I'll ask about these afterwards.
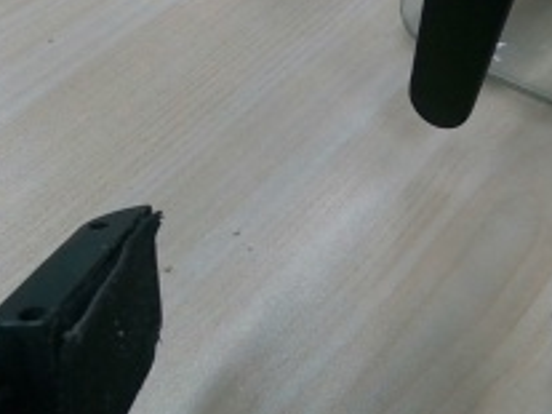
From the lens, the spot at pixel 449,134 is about 15.6 cm away.
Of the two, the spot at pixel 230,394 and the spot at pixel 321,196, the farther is the spot at pixel 321,196.
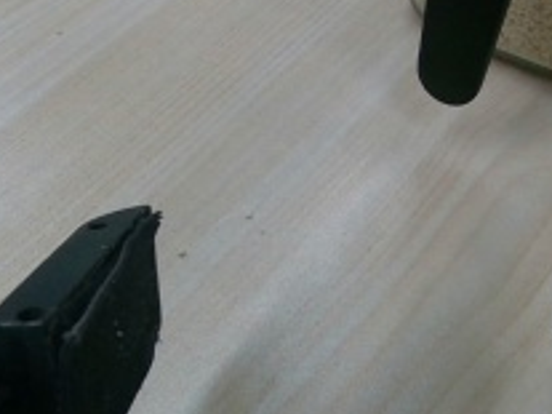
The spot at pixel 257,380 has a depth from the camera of 12.5 cm.
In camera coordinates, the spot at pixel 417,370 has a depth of 12.1 cm.
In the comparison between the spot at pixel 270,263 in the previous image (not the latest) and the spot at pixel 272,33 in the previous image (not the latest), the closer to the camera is the spot at pixel 270,263 in the previous image (not the latest).
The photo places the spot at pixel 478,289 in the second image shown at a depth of 12.9 cm.
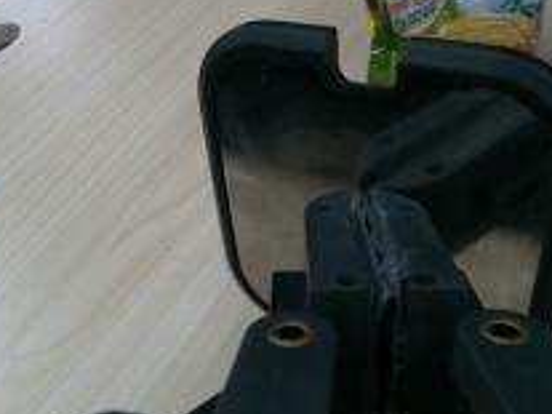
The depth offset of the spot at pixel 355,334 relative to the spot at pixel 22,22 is -40.9 cm.
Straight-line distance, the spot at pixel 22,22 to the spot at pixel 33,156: 18.5 cm.
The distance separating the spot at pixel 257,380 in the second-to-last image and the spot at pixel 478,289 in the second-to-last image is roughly 5.3 cm.
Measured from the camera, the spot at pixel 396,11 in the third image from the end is 18.4 cm away.
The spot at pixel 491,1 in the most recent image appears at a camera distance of 25.8 cm.
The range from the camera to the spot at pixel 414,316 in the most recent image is 7.6 cm.
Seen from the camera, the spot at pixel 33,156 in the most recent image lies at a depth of 36.3 cm.
